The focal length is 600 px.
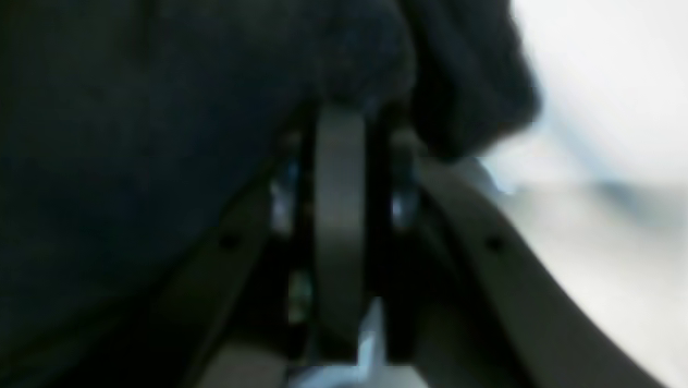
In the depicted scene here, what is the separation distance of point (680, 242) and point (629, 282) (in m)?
0.02

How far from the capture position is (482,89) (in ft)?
0.46

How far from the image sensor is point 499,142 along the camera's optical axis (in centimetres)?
14.5

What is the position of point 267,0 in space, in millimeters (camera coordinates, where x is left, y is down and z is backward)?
(18, -46, -143)

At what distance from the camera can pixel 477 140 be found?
142 millimetres

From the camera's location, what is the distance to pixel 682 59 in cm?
13.6

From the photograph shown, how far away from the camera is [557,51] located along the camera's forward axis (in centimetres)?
14.1

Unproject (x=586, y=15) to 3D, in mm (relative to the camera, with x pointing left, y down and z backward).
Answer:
(-57, -41, -138)

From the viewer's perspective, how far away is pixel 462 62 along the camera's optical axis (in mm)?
138

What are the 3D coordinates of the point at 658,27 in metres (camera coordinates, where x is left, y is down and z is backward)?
(-0.072, -0.038, -0.136)

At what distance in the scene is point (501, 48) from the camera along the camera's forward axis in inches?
5.41

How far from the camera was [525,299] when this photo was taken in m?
0.07

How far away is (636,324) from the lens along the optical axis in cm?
15.2
